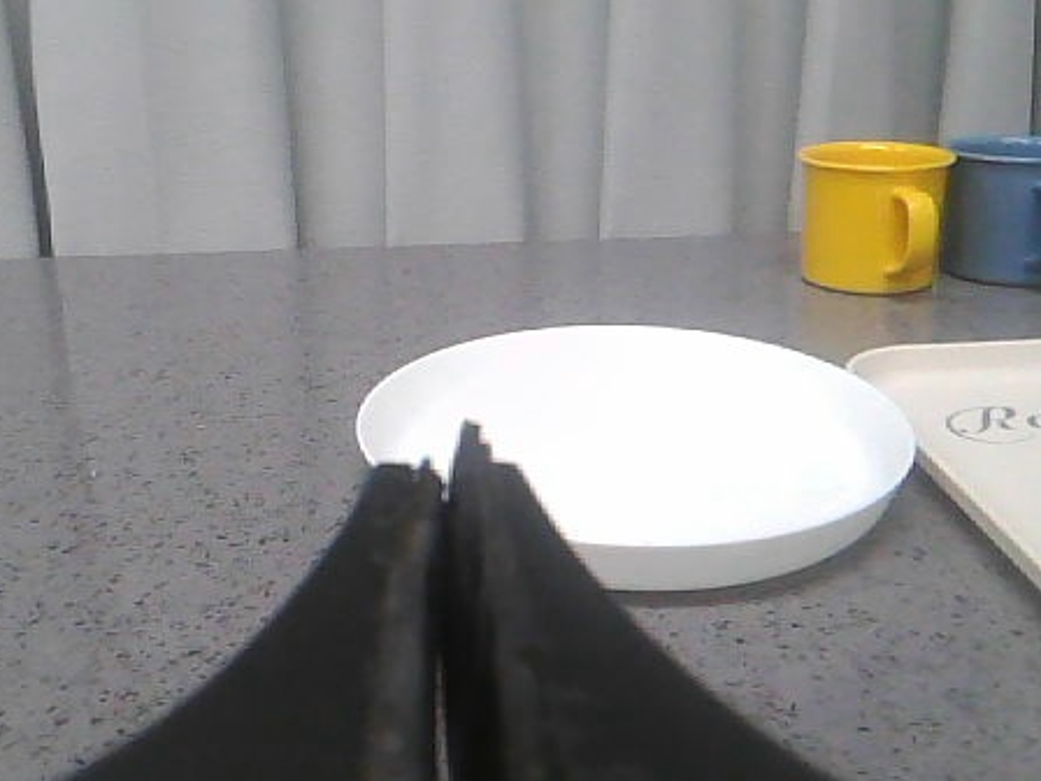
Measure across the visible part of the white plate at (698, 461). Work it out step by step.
Actual size ≈ 17.5 cm
Opposite edges: (365, 457), (912, 457)
Size in pixels = 912 − 365 = 547 px
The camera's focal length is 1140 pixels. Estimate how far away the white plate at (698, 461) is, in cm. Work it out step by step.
Depth = focal length × actual size / size in pixels = 1140 × 17.5 / 547 = 36.5 cm
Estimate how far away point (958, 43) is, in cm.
70.0
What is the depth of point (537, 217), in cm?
72.6
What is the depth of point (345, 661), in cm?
7.9
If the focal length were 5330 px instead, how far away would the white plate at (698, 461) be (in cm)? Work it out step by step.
Depth = focal length × actual size / size in pixels = 5330 × 17.5 / 547 = 170.5 cm
